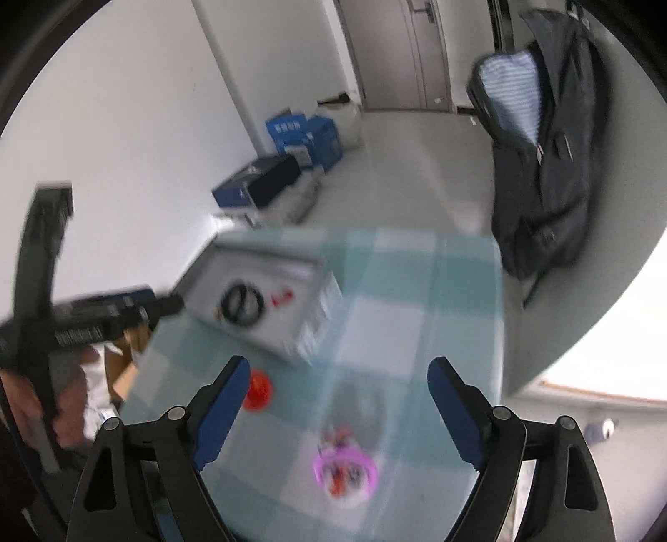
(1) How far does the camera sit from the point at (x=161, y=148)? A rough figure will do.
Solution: 728 millimeters.
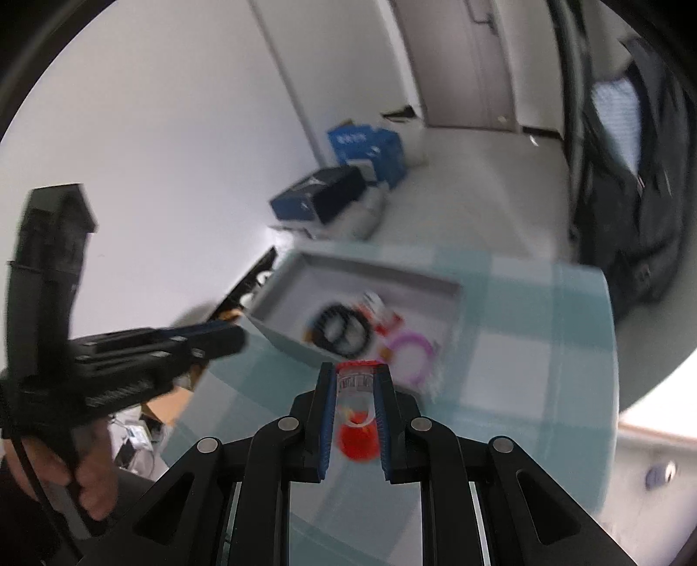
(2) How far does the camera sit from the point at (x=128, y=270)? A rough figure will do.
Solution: 651 millimeters.
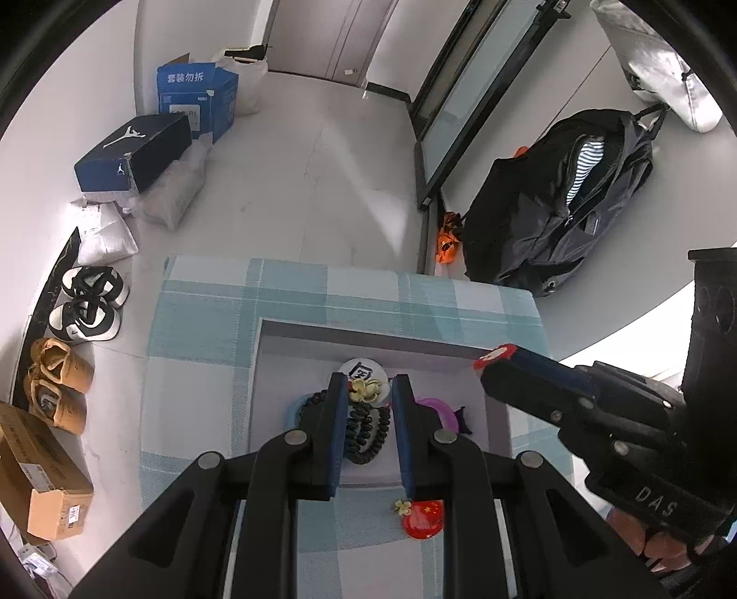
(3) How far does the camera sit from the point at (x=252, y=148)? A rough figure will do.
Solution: 951 millimeters.
